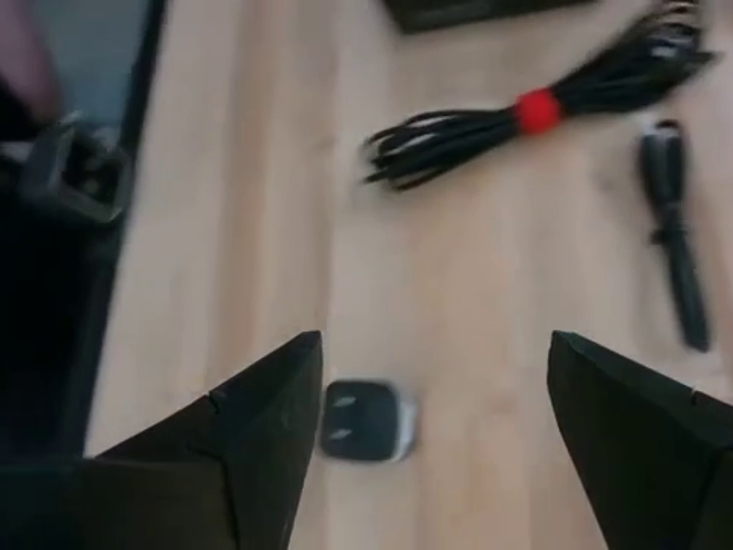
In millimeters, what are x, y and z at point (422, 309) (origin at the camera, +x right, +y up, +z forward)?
(28, -17, 249)

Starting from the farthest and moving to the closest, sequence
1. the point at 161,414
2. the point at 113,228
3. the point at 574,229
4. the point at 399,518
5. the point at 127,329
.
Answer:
the point at 113,228, the point at 127,329, the point at 161,414, the point at 574,229, the point at 399,518

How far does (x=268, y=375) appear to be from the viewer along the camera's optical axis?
0.08 metres

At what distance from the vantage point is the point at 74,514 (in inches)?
1.49

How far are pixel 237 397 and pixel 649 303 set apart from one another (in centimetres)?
20.6

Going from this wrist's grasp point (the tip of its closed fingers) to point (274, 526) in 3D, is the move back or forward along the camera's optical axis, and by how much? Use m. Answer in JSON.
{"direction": "back", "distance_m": 0.032}

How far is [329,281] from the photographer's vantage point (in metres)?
0.27

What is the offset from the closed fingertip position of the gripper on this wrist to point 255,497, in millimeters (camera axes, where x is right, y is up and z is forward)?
(-32, -12, -40)

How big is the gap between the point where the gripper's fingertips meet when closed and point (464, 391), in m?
0.13

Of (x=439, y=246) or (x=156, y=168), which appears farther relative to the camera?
(x=156, y=168)

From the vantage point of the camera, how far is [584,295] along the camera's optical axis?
0.745ft

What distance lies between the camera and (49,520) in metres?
0.04

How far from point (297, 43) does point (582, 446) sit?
1.073 ft

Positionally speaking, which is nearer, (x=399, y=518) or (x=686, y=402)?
(x=686, y=402)

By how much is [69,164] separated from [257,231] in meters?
0.12

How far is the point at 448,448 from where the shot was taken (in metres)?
0.22

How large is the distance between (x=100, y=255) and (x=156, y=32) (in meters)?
0.18

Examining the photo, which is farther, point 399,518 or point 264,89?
point 264,89

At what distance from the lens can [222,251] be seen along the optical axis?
0.30 m

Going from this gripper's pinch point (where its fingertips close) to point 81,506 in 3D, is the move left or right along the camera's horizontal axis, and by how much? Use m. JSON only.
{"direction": "left", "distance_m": 0.038}

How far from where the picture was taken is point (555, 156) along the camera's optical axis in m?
0.26

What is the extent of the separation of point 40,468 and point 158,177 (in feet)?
1.07

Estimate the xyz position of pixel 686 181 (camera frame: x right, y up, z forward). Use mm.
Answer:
(148, 44, 220)

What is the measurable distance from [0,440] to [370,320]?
0.23m

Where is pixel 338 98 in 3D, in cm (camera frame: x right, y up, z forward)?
(-1.7, 11.1, 31.2)

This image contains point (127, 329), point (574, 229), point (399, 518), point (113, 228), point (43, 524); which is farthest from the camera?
point (113, 228)

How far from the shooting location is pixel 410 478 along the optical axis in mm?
223
